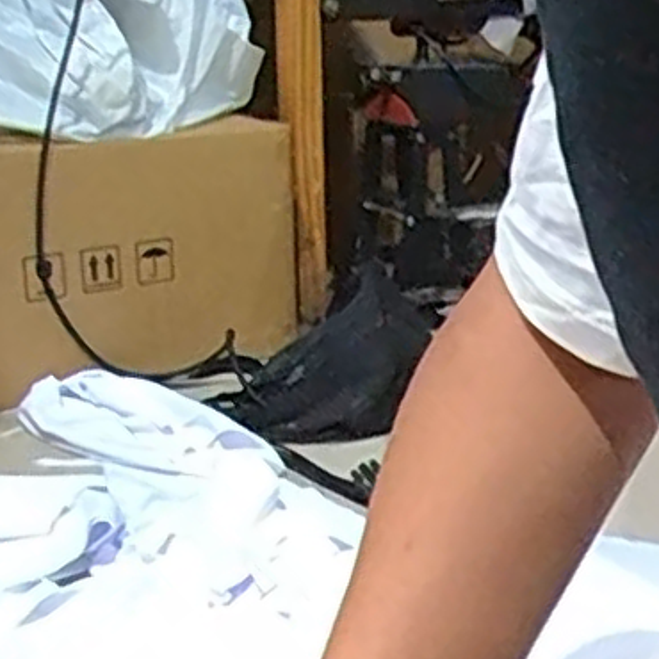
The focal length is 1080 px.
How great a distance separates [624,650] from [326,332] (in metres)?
0.39

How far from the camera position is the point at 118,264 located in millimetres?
1015

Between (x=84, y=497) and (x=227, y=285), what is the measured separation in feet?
1.16

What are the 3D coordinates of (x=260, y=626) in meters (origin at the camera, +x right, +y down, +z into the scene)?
(-0.040, 0.171, 0.632)

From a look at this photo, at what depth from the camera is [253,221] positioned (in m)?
1.10

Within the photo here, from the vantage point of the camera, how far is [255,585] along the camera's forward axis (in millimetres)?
665

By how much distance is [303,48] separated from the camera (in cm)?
114.5

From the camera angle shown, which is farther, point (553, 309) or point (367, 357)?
point (367, 357)

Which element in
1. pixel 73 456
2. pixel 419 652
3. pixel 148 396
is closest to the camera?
pixel 419 652

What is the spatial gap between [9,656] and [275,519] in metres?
0.21

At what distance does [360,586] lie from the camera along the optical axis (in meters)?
0.37

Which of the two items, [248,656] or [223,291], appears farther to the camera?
[223,291]

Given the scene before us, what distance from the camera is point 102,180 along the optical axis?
0.99 meters

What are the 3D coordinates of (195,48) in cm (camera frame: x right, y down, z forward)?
(-13.7, -28.5, 108.9)

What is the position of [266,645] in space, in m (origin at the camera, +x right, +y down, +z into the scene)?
(-0.036, 0.179, 0.621)

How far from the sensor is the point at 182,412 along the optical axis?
0.93 m

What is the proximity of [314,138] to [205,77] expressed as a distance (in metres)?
0.14

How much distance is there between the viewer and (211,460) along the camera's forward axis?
857 millimetres

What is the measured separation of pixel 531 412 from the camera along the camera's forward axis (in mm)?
388

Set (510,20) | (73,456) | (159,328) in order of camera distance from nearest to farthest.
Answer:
(73,456)
(159,328)
(510,20)

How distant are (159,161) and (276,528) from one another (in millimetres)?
436

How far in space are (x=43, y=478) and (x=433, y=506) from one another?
0.52 metres

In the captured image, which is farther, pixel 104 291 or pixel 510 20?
pixel 510 20
